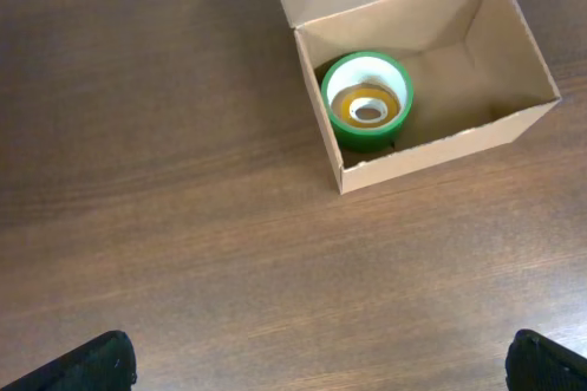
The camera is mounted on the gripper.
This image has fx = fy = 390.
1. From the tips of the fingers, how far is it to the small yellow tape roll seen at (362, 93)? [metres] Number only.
0.359
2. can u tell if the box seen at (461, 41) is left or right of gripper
right
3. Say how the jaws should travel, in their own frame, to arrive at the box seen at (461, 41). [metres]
0.156 to the right, 0.056 up, 0.410 forward
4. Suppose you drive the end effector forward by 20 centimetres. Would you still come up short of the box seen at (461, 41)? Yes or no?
yes
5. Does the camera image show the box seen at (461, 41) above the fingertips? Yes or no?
yes
